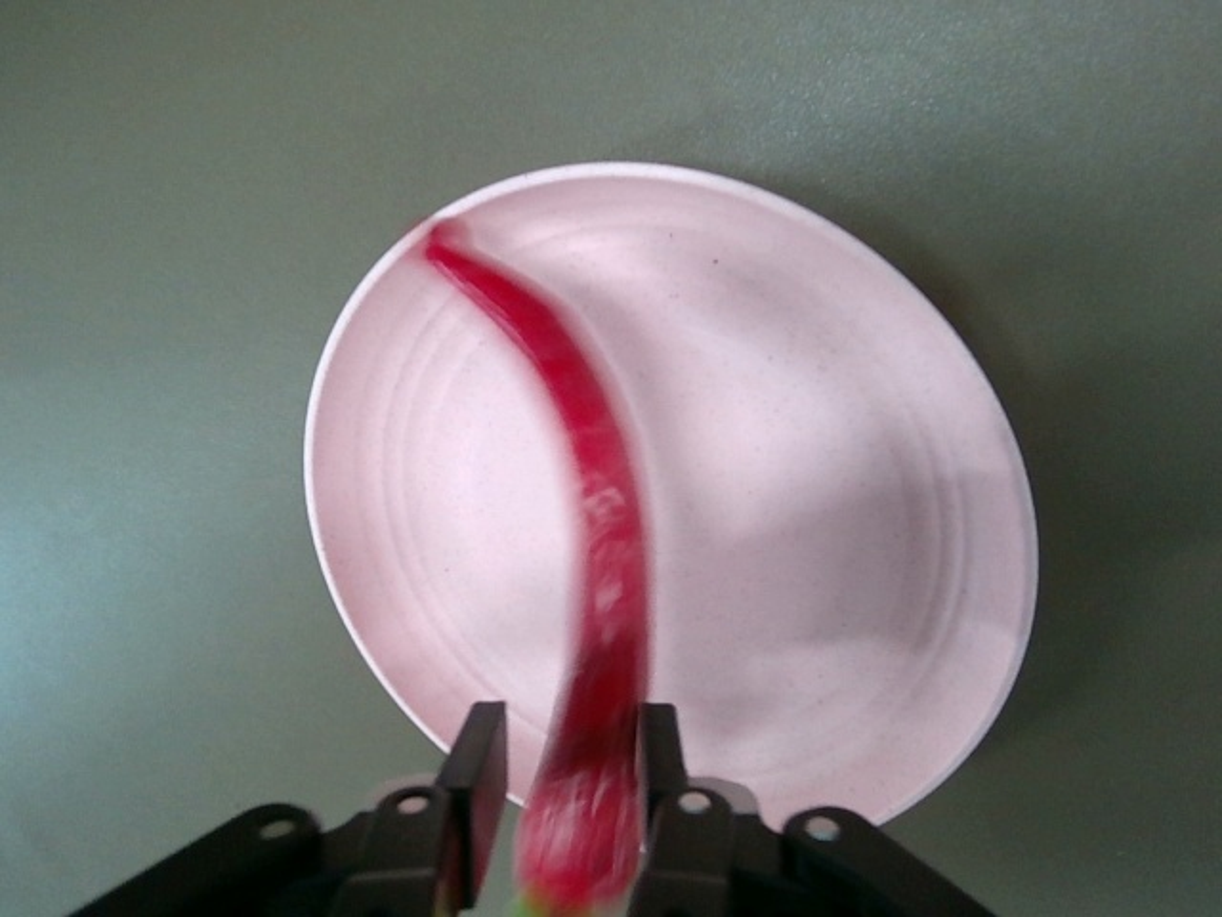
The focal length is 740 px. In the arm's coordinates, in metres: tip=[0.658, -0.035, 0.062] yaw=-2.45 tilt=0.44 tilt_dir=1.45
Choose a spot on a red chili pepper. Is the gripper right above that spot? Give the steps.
Red chili pepper: at (579, 830)
Where the gripper would land: (570, 746)
Gap right in the picture ~ 0.010 m
Gap up in the picture ~ -0.004 m
Picture right, in the arm's axes = (cos(yaw), sin(yaw)) = (cos(-2.45), sin(-2.45)) = (-0.770, -0.638)
Picture up, in the arm's axes = (-sin(yaw), cos(yaw)) = (0.638, -0.770)
Move = gap right * picture right + gap up * picture up = 0.010 * (-0.770, -0.638) + (-0.004) * (0.638, -0.770) = (-0.010, -0.003) m
New position = tip + move = (0.658, -0.035) + (-0.010, -0.003) = (0.648, -0.038) m
Distance to move = sqrt((-0.010)**2 + (-0.003)**2) = 0.010 m
Lined up (within 0.02 m)? 0.010 < 0.02, so yes
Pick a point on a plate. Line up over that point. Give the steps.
Plate: at (829, 463)
Where the gripper would land: (570, 746)
Gap right in the picture ~ 0.048 m
Gap up in the picture ~ 0.051 m
Picture right, in the arm's axes = (cos(yaw), sin(yaw)) = (cos(-2.45), sin(-2.45)) = (-0.770, -0.638)
Picture up, in the arm's axes = (-sin(yaw), cos(yaw)) = (0.638, -0.770)
Move = gap right * picture right + gap up * picture up = 0.048 * (-0.770, -0.638) + 0.051 * (0.638, -0.770) = (-0.004, -0.070) m
New position = tip + move = (0.658, -0.035) + (-0.004, -0.070) = (0.654, -0.105) m
Distance to move = sqrt((-0.004)**2 + (-0.070)**2) = 0.070 m
Lined up before the move (within 0.02 m)? 0.070 >= 0.02, so no
